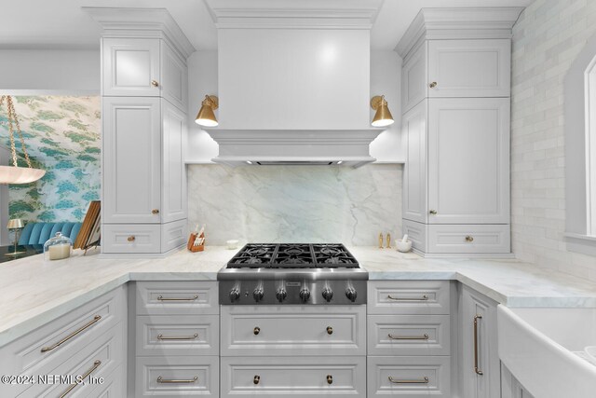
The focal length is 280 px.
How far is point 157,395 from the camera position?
1.65 m

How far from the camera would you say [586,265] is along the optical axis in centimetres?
146

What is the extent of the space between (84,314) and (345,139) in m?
1.74

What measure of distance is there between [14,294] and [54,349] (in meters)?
0.37

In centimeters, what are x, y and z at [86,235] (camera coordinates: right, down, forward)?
(-158, 27, 209)

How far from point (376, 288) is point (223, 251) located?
1.20 metres

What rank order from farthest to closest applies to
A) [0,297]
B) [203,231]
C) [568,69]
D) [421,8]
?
[203,231] > [421,8] > [568,69] > [0,297]

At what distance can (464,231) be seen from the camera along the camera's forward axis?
195cm

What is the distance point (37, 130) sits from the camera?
11.5 feet

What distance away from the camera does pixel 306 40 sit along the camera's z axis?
1.91 metres

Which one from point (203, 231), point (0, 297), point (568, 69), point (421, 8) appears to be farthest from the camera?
point (203, 231)

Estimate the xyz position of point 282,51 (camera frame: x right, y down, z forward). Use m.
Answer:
(-0.10, -1.00, 1.91)

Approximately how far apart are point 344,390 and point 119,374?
1288 millimetres

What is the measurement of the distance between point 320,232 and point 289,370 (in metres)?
1.08

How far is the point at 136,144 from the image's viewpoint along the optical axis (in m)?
1.94

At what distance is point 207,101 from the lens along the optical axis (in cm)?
216

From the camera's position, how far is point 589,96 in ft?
4.71

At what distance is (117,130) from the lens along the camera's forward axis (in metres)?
1.93

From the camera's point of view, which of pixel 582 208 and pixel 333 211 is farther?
pixel 333 211

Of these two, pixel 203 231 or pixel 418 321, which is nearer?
pixel 418 321

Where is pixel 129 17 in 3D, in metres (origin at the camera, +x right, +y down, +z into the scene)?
(-1.13, -1.22, 1.88)

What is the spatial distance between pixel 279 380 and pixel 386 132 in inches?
77.8

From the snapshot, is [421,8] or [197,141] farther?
[197,141]
